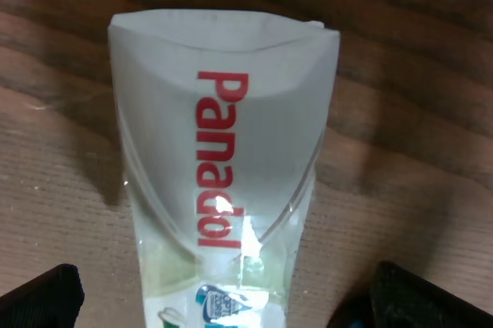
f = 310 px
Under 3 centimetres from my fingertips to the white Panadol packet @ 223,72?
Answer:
no
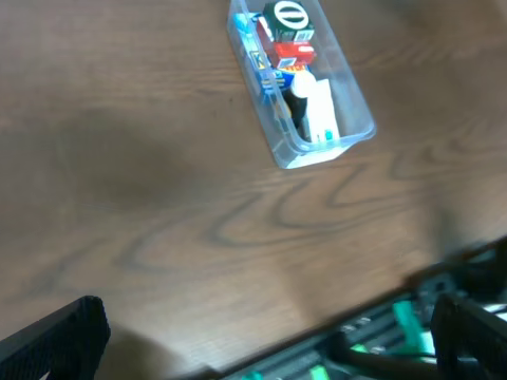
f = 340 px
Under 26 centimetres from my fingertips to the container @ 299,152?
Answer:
no
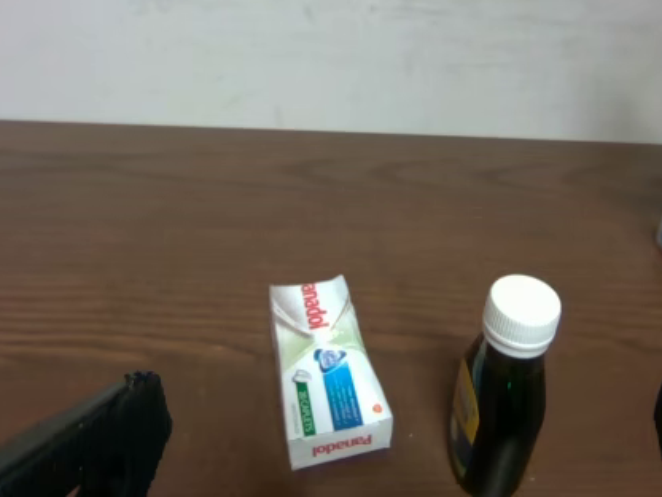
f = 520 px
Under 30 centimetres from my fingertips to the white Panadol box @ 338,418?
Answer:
yes
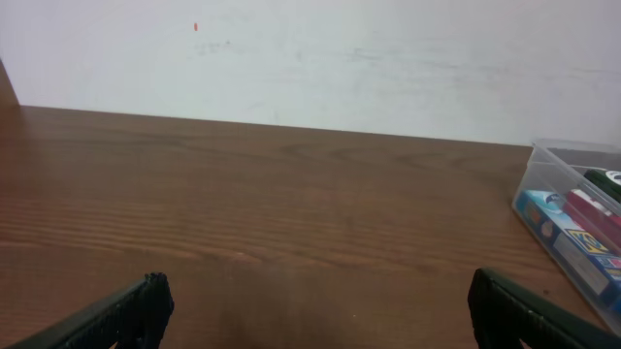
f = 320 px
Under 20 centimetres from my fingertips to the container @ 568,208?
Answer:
no
